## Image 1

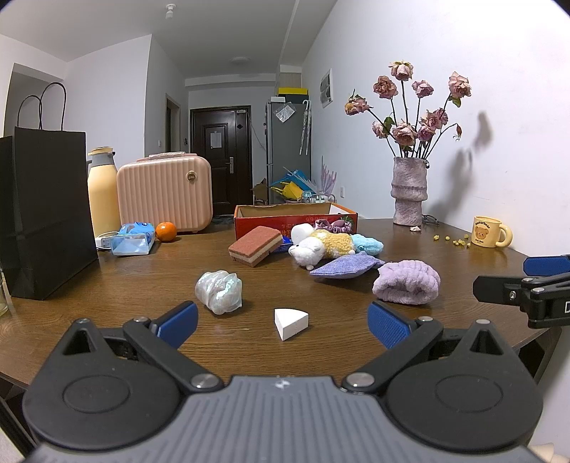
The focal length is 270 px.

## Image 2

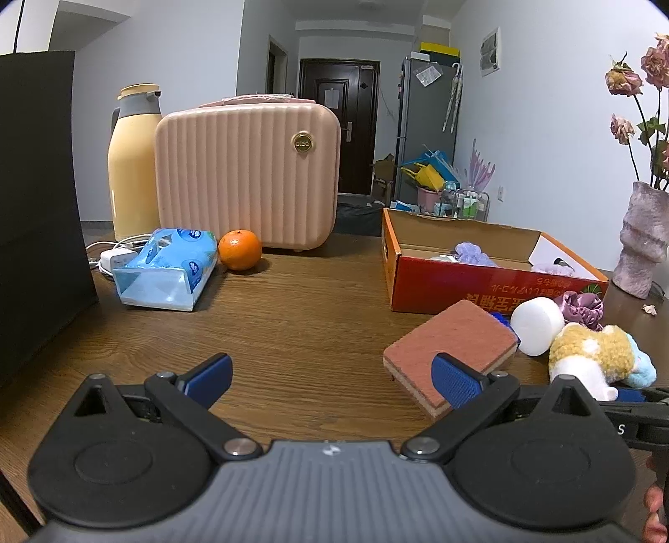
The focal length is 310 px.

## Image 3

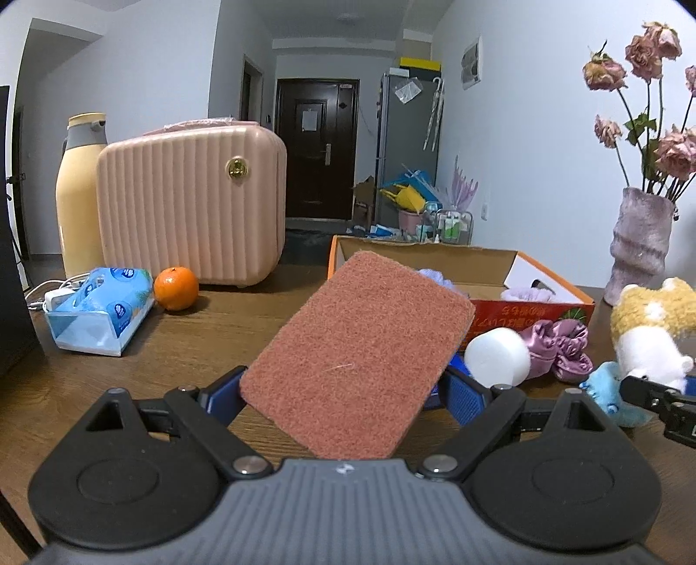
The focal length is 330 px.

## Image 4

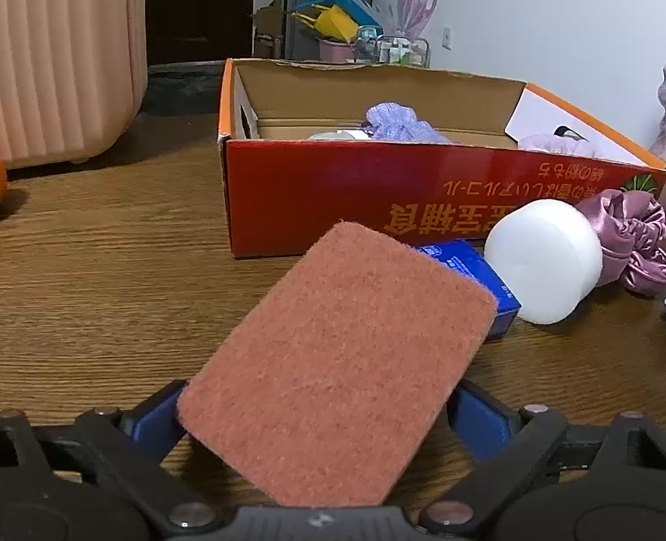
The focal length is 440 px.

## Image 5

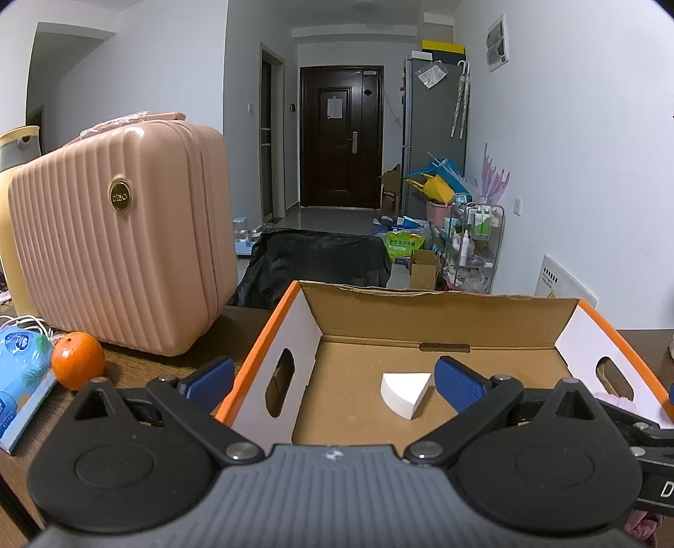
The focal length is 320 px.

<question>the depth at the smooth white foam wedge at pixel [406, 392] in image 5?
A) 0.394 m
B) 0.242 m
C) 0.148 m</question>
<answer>B)</answer>
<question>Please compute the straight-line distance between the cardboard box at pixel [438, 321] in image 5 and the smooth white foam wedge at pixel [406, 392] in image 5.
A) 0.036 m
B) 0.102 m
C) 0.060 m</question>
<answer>B)</answer>
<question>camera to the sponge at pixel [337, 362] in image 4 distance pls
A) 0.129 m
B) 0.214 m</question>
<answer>A)</answer>
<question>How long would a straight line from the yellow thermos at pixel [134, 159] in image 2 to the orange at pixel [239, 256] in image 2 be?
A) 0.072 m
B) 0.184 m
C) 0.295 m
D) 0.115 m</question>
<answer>C)</answer>
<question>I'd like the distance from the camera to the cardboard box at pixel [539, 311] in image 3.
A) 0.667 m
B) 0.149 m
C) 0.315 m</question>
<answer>C)</answer>
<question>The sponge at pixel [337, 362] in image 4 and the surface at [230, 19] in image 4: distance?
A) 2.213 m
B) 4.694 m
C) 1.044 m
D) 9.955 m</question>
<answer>B)</answer>
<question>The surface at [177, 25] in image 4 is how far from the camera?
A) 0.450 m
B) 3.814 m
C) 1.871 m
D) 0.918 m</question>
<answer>B)</answer>
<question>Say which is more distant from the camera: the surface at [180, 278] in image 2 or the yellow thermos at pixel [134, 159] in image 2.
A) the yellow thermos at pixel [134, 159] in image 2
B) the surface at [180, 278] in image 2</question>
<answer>A)</answer>
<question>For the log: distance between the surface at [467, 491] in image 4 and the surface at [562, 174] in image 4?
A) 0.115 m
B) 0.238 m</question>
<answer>B)</answer>
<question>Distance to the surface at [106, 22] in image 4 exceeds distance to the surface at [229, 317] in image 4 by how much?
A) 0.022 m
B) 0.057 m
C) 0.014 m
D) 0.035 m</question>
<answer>B)</answer>
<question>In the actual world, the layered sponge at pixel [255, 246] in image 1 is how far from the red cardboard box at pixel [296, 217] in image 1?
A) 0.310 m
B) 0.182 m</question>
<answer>B)</answer>
